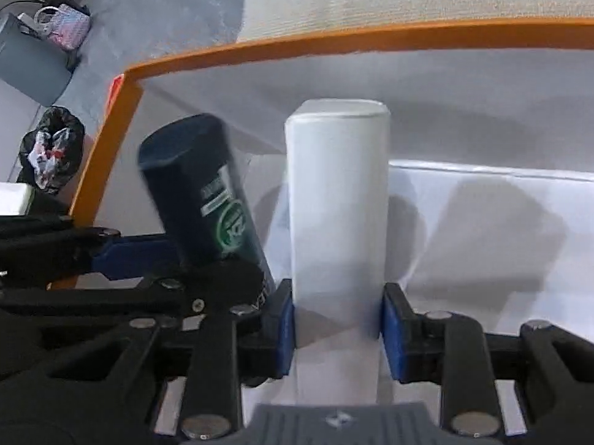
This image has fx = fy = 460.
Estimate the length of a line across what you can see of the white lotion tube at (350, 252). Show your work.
True span ~ 2.4 cm
Edges: (291, 252), (385, 252)
Span in pixels = 385 - 291 = 94 px
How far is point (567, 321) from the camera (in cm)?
16.1
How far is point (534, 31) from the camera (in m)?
0.12
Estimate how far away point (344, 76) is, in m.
0.18
